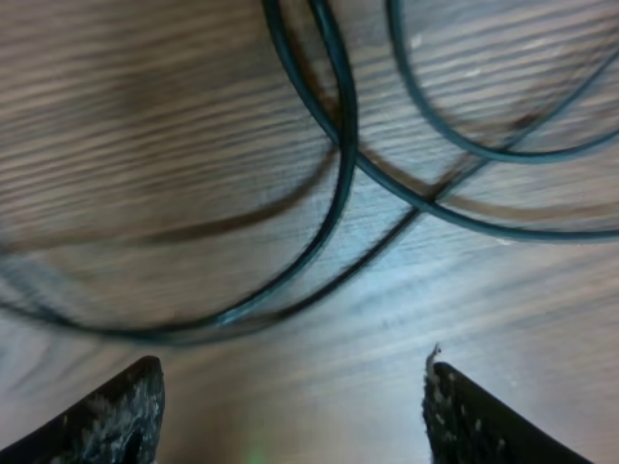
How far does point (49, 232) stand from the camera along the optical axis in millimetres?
155

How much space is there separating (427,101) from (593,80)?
0.157 ft

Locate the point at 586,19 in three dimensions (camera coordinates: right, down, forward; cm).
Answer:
(7.5, -5.7, 11.4)

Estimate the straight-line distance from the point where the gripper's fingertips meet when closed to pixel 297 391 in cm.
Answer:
11.9

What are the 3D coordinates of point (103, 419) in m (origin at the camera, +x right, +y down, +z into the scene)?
(-0.033, 0.031, 0.067)

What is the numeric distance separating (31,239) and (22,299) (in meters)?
0.035

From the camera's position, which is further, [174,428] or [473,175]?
[174,428]

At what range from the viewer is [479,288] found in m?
0.167

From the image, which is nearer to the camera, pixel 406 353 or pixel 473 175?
pixel 473 175

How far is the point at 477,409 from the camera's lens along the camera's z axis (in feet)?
0.233

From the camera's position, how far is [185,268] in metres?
0.164

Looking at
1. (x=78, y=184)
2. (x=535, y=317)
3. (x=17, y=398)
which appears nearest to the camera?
(x=78, y=184)

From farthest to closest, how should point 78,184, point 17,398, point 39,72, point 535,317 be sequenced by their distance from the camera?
point 17,398, point 535,317, point 78,184, point 39,72

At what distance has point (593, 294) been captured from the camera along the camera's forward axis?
0.551 ft

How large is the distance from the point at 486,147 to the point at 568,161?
0.028 meters

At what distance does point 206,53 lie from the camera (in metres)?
0.120

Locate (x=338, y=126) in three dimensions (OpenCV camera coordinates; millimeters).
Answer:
(9, -33, 131)

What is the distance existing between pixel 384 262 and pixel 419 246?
0.046 feet

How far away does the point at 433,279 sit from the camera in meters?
0.165

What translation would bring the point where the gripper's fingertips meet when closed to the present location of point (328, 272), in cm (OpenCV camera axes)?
(1.0, -1.8, 6.8)

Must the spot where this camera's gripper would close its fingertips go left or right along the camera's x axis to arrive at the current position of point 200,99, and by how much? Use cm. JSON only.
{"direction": "left", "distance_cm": 3.0}

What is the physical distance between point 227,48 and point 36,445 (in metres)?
0.104

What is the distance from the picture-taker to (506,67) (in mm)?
121

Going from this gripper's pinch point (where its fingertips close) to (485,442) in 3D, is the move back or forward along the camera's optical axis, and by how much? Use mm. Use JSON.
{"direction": "back", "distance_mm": 28}

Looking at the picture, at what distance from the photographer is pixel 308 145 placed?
0.135m

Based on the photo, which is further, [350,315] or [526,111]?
[350,315]

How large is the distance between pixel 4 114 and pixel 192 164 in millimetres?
61
